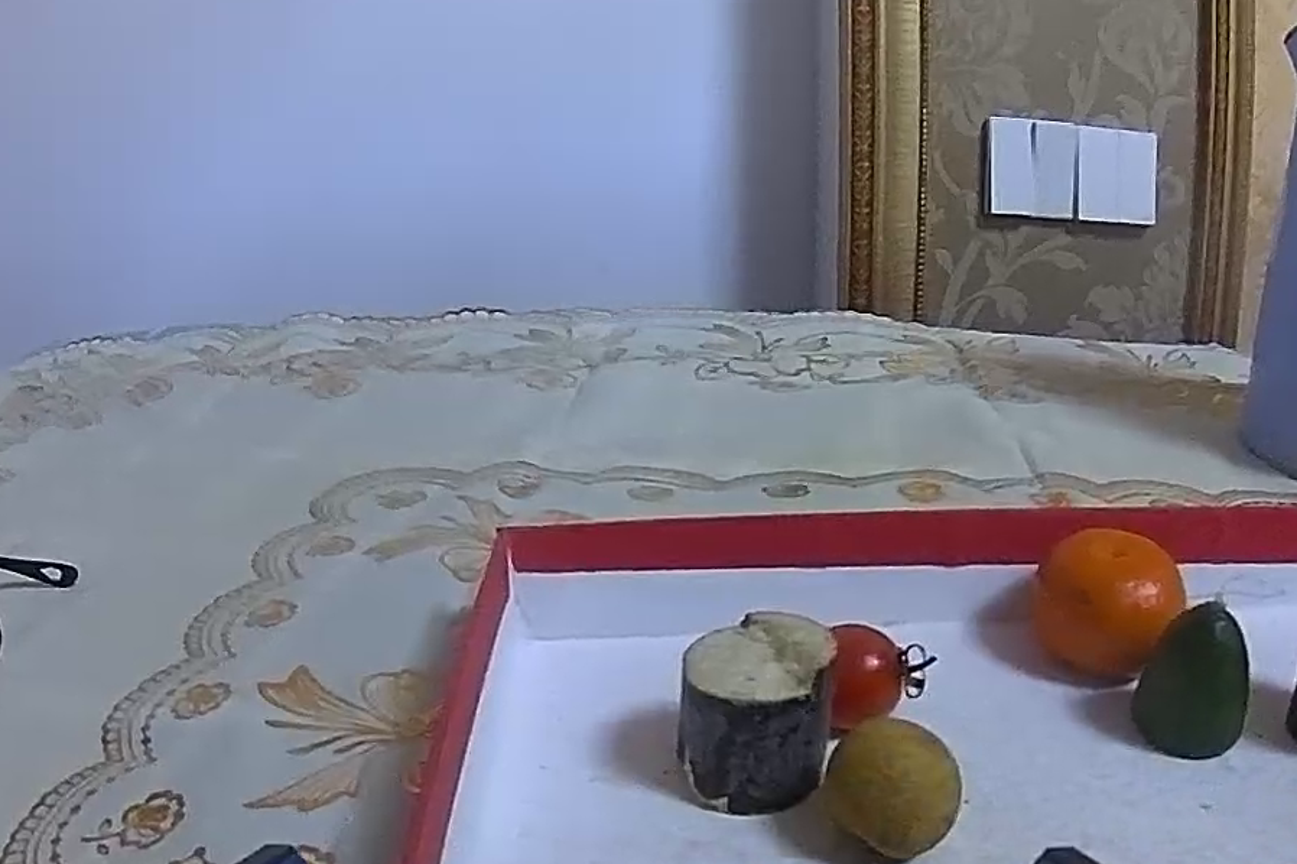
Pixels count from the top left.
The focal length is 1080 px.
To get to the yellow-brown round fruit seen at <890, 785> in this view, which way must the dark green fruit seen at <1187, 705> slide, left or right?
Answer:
left
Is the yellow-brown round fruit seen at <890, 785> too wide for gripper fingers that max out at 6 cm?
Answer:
no
